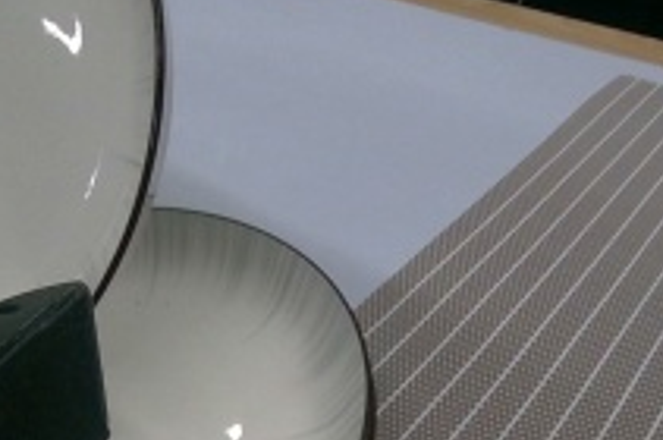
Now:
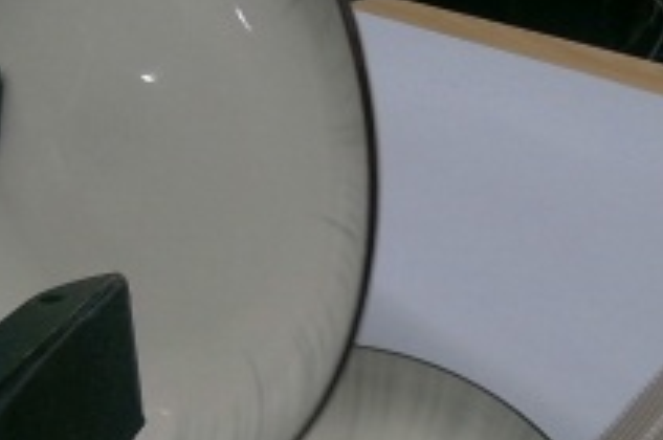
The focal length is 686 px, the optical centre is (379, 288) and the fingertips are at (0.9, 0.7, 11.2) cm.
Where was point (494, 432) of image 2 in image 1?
[270, 267]
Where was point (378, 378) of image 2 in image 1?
[174, 234]
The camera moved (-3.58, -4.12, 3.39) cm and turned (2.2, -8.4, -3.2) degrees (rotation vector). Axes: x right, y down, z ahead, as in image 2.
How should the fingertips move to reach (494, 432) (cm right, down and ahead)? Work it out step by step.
Match in image 1: (270, 267)
Lens distortion: small
With the camera's turn undone = (270, 267) rotated by (-2.2, 8.4, 3.2) degrees = (372, 290)
Parallax in y = 290 - 432 = -142 px
Pixels from centre = 290 - 288 = 2 px
Depth = (focal length * move down - pixels from centre * move ahead) / parallax = (686 * (-4.12) - 2 * 3.39) / (-142) = (-2826.32 - 6.78) / (-142) = -2833.1 / (-142) = 20.0 cm
Right of the camera = (x - centre x) * depth / focal length = (494 - 379) * 20.0 / 686 = 3.4 cm
Down from the camera = (y - centre y) * depth / focal length = (432 - 288) * 20.0 / 686 = 4.2 cm
From the fingertips = (right, down, depth) - fingertips = (3.4, 4.2, 20.0) - (0.9, 0.7, 11.2) = (2.5, 3.5, 8.8) cm
Is that point where the fingertips would close? no
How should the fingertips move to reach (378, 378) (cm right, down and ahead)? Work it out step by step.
Match in image 1: (174, 234)
Lens distortion: small
With the camera's turn undone = (174, 234) rotated by (-2.2, 8.4, 3.2) degrees = (282, 254)
Parallax in y = 254 - 378 = -124 px
Pixels from centre = 254 - 288 = -34 px
Depth = (focal length * move down - pixels from centre * move ahead) / parallax = (686 * (-4.12) - (-34) * 3.39) / (-124) = (-2826.32 - (-115.26)) / (-124) = -2711.06 / (-124) = 21.9 cm
Right of the camera = (x - centre x) * depth / focal length = (378 - 379) * 21.9 / 686 = 0.0 cm
Down from the camera = (y - centre y) * depth / focal length = (378 - 288) * 21.9 / 686 = 2.9 cm
From the fingertips = (right, down, depth) - fingertips = (0.0, 2.9, 21.9) - (0.9, 0.7, 11.2) = (-0.9, 2.2, 10.7) cm
Is that point where the fingertips would close? no
